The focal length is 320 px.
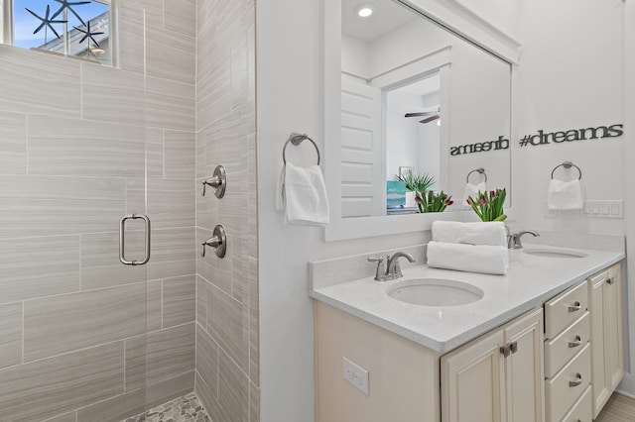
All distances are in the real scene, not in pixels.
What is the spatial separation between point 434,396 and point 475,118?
1.83m

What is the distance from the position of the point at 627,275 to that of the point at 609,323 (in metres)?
0.42

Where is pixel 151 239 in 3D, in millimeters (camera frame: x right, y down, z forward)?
(-904, 154, 1722)

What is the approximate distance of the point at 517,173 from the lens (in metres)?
2.37

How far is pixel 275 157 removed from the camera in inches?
46.2

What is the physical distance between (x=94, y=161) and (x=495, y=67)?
2.51 metres

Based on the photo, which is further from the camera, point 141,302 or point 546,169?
point 546,169

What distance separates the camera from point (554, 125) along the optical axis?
222 centimetres

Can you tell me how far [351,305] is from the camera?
3.47 feet

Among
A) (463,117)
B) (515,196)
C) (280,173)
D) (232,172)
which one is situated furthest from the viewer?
(515,196)

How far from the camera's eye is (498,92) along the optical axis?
2.24 meters

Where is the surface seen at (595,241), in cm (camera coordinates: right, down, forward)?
(179, 19, 204)

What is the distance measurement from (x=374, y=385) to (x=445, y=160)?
1.35 m

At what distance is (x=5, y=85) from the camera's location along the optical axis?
48.8 inches

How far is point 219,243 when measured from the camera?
1.50m

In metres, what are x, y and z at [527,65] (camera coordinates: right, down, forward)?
(1.55, -1.07, 2.34)

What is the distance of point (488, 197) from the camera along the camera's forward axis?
1.83m

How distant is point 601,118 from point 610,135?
123 mm

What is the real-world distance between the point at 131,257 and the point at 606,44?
3063 mm

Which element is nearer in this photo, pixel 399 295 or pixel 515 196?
pixel 399 295

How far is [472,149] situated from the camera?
6.76 ft

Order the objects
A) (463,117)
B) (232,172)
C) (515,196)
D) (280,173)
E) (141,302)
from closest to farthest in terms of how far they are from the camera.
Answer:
(280,173) < (232,172) < (141,302) < (463,117) < (515,196)

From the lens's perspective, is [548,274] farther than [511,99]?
No
